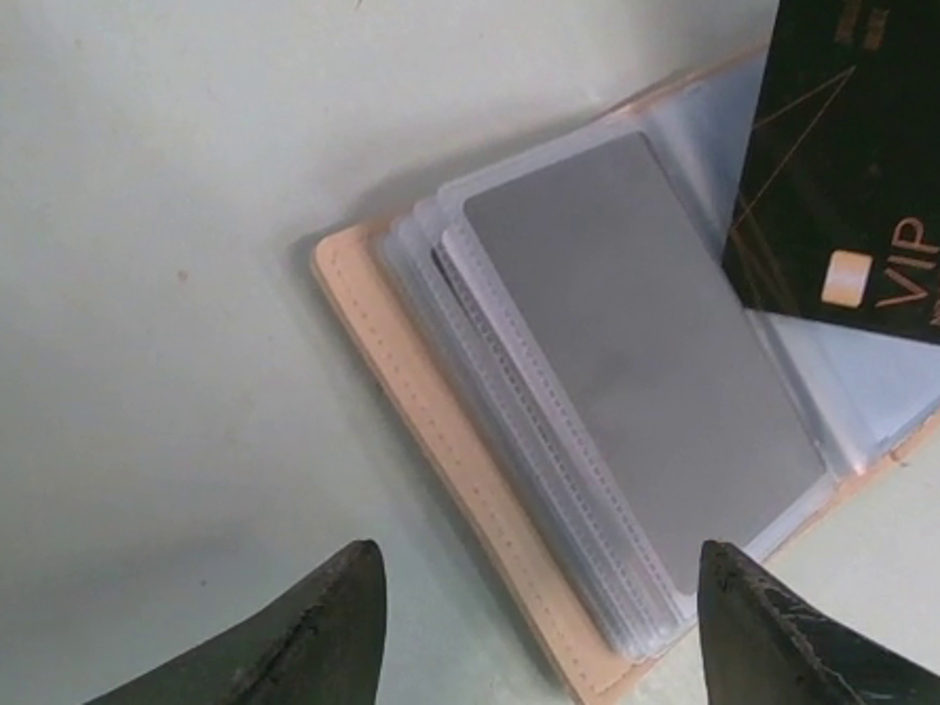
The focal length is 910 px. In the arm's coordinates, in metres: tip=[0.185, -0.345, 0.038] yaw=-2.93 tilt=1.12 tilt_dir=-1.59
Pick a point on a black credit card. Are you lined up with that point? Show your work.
Black credit card: pixel (903, 39)
Where the gripper would land if lowered vertically: (475, 572)
Error right in the image ~ 0.075 m
Error up in the image ~ 0.108 m
Image right, in the arm's axes = (cos(yaw), sin(yaw)) = (cos(-2.93), sin(-2.93)) = (-0.978, -0.210)
Image up, in the arm's axes = (-sin(yaw), cos(yaw)) = (0.210, -0.978)
Move = error right * image right + error up * image up = 0.075 * (-0.978, -0.210) + 0.108 * (0.210, -0.978) = (-0.051, -0.121) m
Goal = tip + move = (0.185, -0.345) + (-0.051, -0.121) = (0.134, -0.466) m
Distance to move = sqrt((-0.051)**2 + (-0.121)**2) = 0.131 m
Lined up (within 0.02 m)? 0.131 >= 0.02, so no
